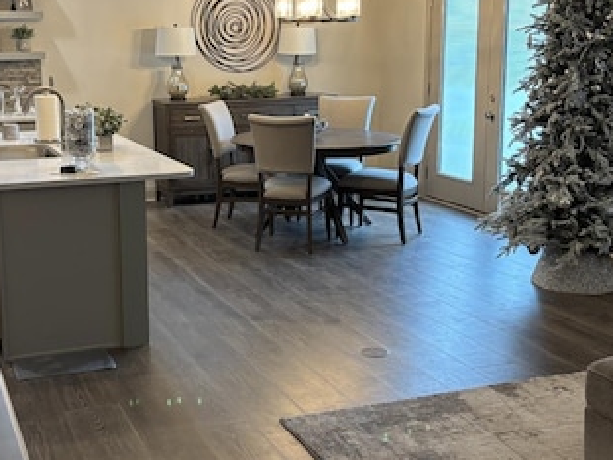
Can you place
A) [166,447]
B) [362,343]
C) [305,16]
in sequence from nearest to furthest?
[166,447] → [362,343] → [305,16]

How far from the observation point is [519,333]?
16.5ft

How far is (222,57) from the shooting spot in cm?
863

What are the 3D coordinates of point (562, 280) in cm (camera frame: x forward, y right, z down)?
(576, 153, 30)

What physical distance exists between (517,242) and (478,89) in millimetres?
2462

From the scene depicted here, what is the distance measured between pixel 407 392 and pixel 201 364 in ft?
3.23

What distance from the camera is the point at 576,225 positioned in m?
5.61

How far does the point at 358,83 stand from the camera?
9.29m

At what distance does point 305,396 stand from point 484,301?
5.99 ft

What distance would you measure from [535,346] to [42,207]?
99.0 inches

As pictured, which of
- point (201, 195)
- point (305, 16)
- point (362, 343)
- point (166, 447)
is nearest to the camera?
point (166, 447)

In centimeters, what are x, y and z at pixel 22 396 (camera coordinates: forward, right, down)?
(408, -124, 73)

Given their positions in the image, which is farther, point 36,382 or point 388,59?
point 388,59

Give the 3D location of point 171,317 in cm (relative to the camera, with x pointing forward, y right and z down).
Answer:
(517, -74, 48)

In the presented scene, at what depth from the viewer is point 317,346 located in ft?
15.6

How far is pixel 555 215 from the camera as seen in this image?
18.6ft

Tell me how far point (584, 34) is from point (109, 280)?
3016mm

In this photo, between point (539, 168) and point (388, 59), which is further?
point (388, 59)

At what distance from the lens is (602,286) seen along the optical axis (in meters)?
5.71

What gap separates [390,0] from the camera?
29.7ft

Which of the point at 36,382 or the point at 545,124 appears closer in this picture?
the point at 36,382

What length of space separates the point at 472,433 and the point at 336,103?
4.76 metres

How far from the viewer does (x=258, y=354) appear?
4633 millimetres
